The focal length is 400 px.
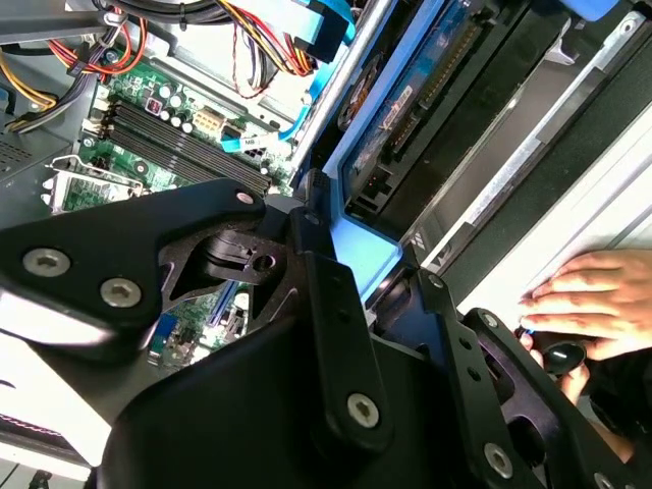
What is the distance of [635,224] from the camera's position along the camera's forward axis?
36.9 cm

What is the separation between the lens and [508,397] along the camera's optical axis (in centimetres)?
10.6

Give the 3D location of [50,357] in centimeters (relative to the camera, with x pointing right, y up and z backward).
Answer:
(-4.3, -1.8, -6.2)

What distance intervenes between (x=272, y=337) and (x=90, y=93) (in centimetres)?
31.4

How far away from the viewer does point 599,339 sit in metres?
0.389

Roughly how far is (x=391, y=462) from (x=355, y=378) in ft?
0.048

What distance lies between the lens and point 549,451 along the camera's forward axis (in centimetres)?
9.1

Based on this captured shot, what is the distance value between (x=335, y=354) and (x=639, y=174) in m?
0.393

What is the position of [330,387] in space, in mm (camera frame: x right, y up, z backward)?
(1, -24, -66)

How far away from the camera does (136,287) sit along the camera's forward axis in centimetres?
6.9

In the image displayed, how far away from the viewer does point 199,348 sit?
43.3 cm

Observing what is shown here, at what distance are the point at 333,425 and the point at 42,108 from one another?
1.102 feet

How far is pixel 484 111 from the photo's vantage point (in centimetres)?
11.9

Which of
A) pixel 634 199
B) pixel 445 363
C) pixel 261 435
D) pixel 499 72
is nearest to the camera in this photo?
pixel 261 435

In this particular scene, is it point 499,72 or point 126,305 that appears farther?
point 499,72

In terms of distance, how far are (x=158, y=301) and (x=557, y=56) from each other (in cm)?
17.6

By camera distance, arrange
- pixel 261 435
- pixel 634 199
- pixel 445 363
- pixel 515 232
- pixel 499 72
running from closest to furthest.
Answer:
1. pixel 261 435
2. pixel 445 363
3. pixel 499 72
4. pixel 515 232
5. pixel 634 199

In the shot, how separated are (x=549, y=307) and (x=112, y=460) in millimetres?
411

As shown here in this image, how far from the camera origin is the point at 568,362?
387 millimetres

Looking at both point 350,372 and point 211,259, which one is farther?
point 211,259

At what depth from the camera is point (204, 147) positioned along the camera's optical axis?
317mm

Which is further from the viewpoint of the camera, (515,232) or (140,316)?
(515,232)

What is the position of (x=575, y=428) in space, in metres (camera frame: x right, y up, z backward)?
(0.057, -0.042, -0.091)
